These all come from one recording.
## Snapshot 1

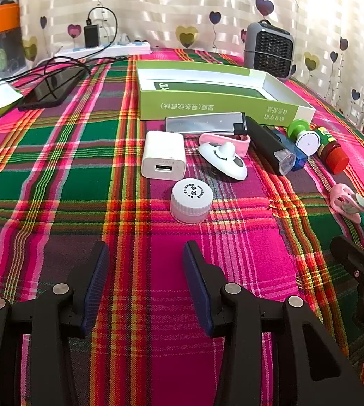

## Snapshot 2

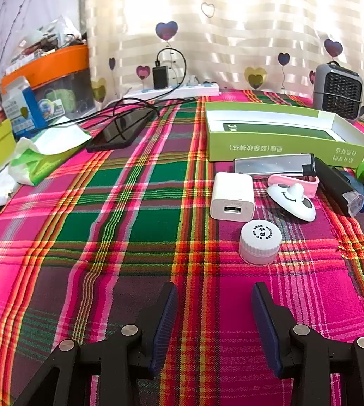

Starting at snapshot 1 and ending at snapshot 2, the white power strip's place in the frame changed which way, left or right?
Right.
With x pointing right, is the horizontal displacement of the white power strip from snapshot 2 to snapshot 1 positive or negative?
Negative.
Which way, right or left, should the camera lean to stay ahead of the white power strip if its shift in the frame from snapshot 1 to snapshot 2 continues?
Right.
